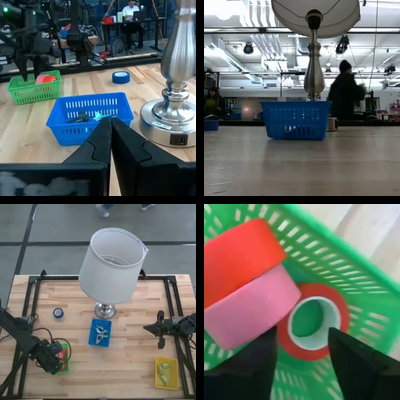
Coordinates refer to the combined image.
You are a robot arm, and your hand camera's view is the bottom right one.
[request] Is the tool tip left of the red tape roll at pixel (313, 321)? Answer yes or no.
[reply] yes
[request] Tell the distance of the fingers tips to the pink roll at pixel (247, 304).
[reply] about 4.1 cm
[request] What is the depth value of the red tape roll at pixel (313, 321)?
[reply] about 17.4 cm
